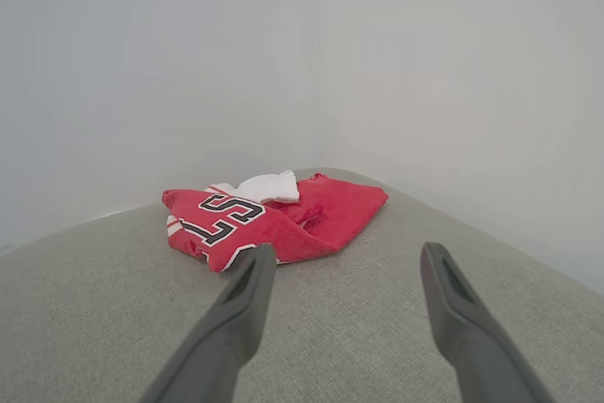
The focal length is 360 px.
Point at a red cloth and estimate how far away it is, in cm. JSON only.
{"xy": [220, 223], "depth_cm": 32.1}
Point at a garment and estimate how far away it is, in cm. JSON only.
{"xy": [268, 187], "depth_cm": 39.4}
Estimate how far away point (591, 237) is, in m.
0.427
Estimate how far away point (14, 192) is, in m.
0.727
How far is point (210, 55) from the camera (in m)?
0.809
